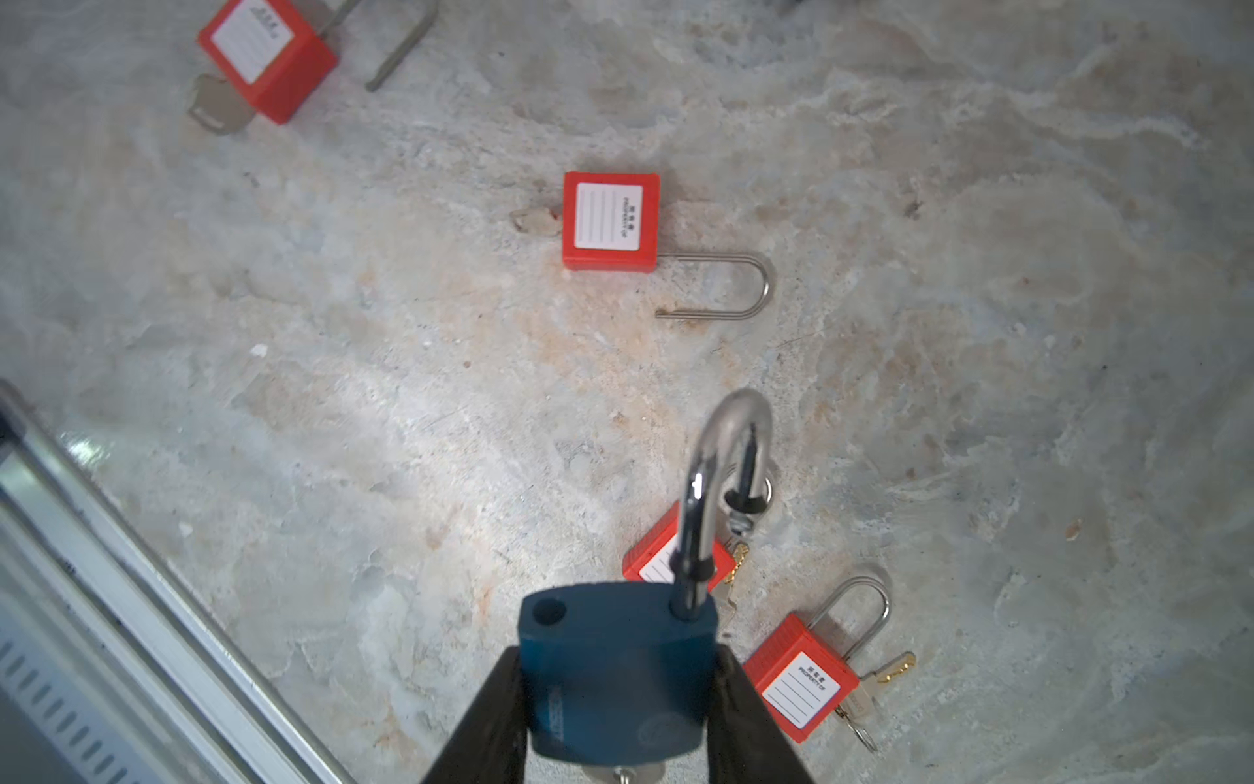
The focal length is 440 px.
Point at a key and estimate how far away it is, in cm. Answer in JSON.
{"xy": [859, 703], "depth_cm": 24.4}
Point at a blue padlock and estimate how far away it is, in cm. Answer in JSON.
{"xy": [616, 643], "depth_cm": 7.6}
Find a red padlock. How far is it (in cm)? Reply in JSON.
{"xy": [803, 679], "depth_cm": 22.6}
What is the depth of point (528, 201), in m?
0.23
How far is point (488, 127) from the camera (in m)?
0.23
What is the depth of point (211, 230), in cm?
24.0
